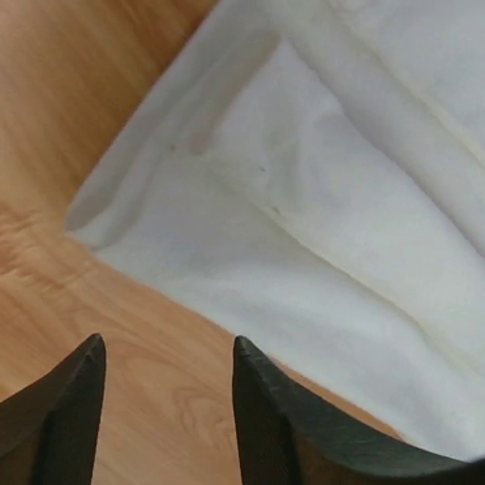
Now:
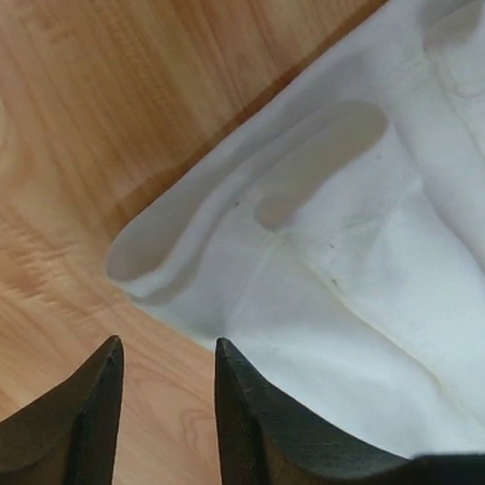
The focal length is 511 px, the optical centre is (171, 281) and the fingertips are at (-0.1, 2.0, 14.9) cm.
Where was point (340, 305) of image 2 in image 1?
[289, 238]
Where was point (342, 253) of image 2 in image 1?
[273, 175]
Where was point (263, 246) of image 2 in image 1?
[200, 182]
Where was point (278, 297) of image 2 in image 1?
[228, 236]
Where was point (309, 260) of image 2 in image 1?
[244, 188]
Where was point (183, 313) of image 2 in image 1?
[135, 251]
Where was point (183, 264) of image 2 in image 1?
[128, 205]
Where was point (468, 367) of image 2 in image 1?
[444, 303]
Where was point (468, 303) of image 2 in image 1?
[421, 228]
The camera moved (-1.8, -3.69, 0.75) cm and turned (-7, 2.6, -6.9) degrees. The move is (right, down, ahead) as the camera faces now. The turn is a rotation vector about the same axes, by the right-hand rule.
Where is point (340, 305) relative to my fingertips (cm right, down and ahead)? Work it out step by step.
Match in image 1: (289, 238)
Lens distortion: small
With the camera's turn undone = (289, 238) rotated by (7, -2.6, 6.9) degrees = (275, 188)
Disparity in y = 188 - 305 = -117 px
Pixels from centre = 188 - 281 = -93 px
Depth = (focal length * move down - pixels from centre * move ahead) / disparity = (511 * (-3.69) - (-93) * 0.75) / (-117) = (-1885.59 - (-69.75)) / (-117) = -1815.84 / (-117) = 15.5 cm
Right of the camera = (x - centre x) * depth / focal length = (340 - 171) * 15.5 / 511 = 5.1 cm
Down from the camera = (y - centre y) * depth / focal length = (305 - 281) * 15.5 / 511 = 0.7 cm
From the fingertips = (right, down, depth) - fingertips = (5.1, 0.7, 15.5) - (-0.1, 2.0, 14.9) = (5.2, -1.3, 0.6) cm
Would closing now pinch that exact spot? no
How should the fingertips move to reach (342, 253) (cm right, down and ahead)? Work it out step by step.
Match in image 1: (273, 175)
Lens distortion: small
With the camera's turn undone = (273, 175) rotated by (7, -2.6, 6.9) degrees = (268, 121)
Disparity in y = 121 - 253 = -132 px
Pixels from centre = 121 - 281 = -160 px
Depth = (focal length * move down - pixels from centre * move ahead) / disparity = (511 * (-3.69) - (-160) * 0.75) / (-132) = (-1885.59 - (-120)) / (-132) = -1765.59 / (-132) = 13.4 cm
Right of the camera = (x - centre x) * depth / focal length = (342 - 171) * 13.4 / 511 = 4.5 cm
Down from the camera = (y - centre y) * depth / focal length = (253 - 281) * 13.4 / 511 = -0.7 cm
From the fingertips = (right, down, depth) - fingertips = (4.5, -0.7, 13.4) - (-0.1, 2.0, 14.9) = (4.6, -2.7, -1.5) cm
Would closing now pinch that exact spot? no
